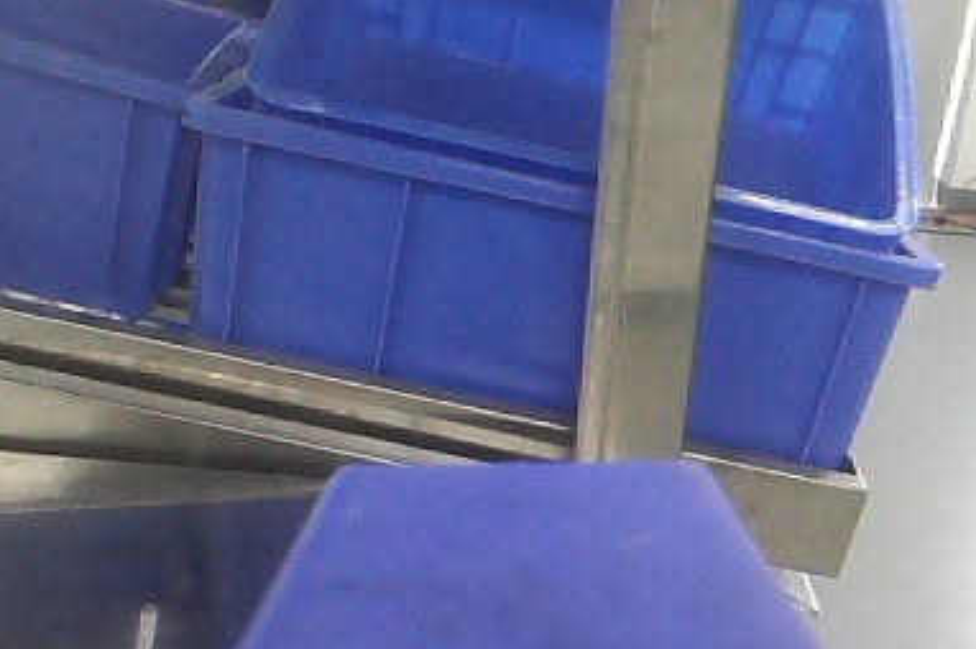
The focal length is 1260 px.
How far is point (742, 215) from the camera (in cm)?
75.9
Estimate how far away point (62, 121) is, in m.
0.808
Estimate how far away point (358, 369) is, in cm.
81.2
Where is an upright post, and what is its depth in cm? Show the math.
Location: (663, 159)
Edges: (601, 163), (716, 172)
Span in pixels = sqrt((716 - 601)^2 + (172 - 163)^2) = 115 px
Real span: about 6.2 cm
Distance from the camera = focal length * real span / span in pixels = 1260 * 6.2 / 115 = 67.9 cm
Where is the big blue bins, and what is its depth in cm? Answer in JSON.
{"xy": [479, 259], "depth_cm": 78.4}
